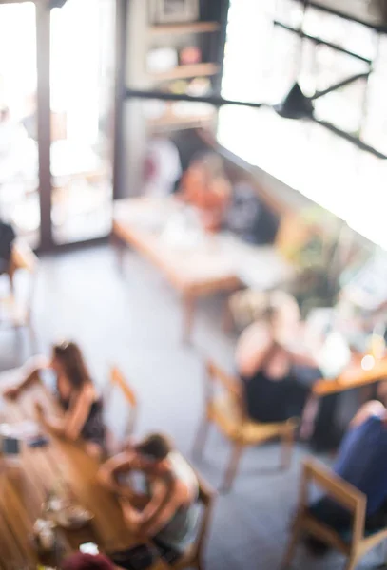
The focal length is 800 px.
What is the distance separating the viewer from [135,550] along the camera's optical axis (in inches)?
145

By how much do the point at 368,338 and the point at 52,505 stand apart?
2506mm

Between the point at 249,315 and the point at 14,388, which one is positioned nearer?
the point at 14,388

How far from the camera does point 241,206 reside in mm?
6777

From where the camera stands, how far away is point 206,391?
5160mm

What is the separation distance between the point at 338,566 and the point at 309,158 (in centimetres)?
335

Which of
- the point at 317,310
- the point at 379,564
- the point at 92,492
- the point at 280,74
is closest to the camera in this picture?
the point at 92,492

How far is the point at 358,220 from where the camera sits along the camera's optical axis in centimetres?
618

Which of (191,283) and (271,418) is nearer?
(271,418)

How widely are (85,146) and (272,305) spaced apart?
2.91 m

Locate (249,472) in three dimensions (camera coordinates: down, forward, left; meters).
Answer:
(1.20, 5.13, -0.36)

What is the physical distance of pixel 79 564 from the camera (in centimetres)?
325

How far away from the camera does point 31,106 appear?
6.66m

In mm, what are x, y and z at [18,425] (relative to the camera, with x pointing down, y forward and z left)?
(737, 4227, 920)

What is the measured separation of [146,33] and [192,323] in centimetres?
252

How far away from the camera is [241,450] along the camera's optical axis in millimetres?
5031

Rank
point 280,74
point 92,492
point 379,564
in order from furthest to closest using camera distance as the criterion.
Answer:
1. point 280,74
2. point 379,564
3. point 92,492

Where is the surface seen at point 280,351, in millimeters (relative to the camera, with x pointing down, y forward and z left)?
(404, 4844, -521)

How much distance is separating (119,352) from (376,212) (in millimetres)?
2200

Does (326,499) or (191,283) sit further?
(191,283)

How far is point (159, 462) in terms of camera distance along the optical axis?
3904 mm

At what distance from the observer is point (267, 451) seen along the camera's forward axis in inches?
209

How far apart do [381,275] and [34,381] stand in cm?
264
